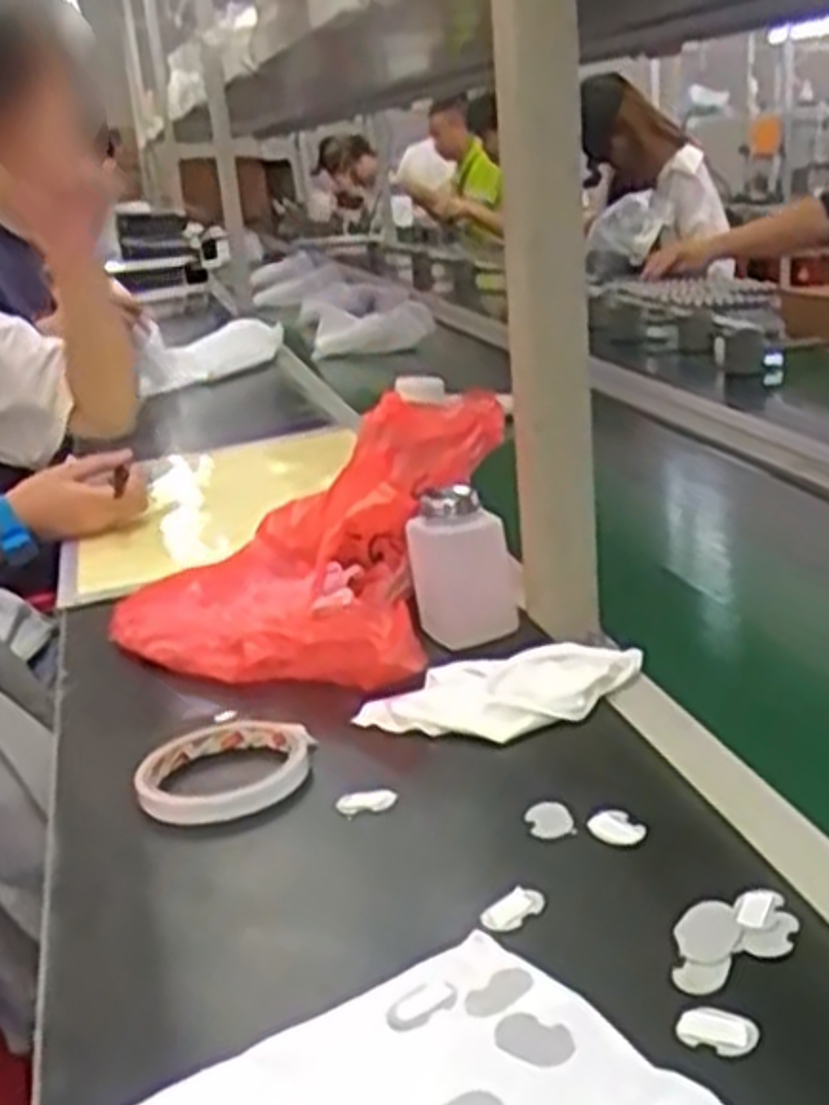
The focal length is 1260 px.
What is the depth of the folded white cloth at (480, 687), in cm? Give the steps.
Endpoints: (352, 722), (641, 667)
True size ~ 17.2 cm
Apparent size = sqrt((641 - 352)**2 + (722 - 667)**2) = 294 px
Depth = focal length * true size / apparent size = 1260 * 17.2 / 294 = 73.7 cm
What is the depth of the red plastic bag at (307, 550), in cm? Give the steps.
Endpoints: (156, 665), (496, 399)
True size ~ 29.5 cm
Apparent size = sqrt((496 - 156)**2 + (665 - 399)**2) = 432 px
Depth = focal length * true size / apparent size = 1260 * 29.5 / 432 = 86.0 cm
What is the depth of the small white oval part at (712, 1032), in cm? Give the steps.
Endpoints: (676, 1021), (758, 1043)
True size ~ 3.1 cm
Apparent size = sqrt((758 - 676)**2 + (1043 - 1021)**2) = 85 px
Depth = focal length * true size / apparent size = 1260 * 3.1 / 85 = 46.0 cm
